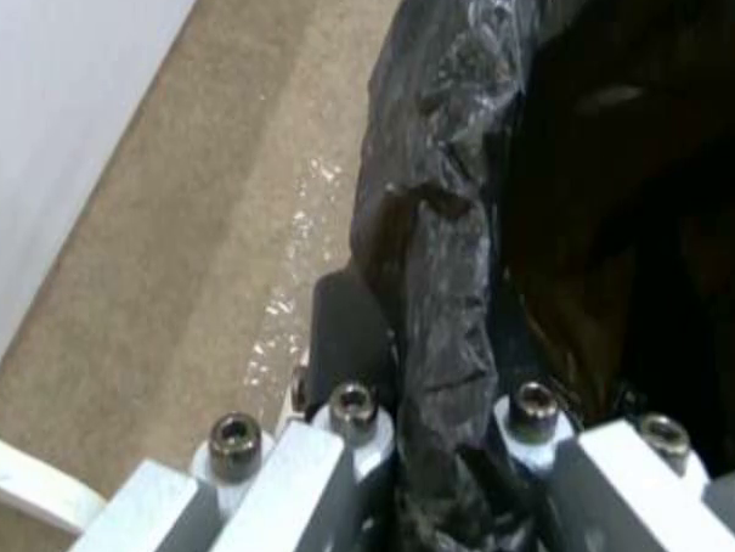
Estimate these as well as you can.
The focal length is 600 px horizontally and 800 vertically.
the spot at (123, 383) distance to camera:
54.9 cm
the spot at (58, 39) camera depth:
51.0 cm
estimated depth of the spot at (287, 319):
58.9 cm
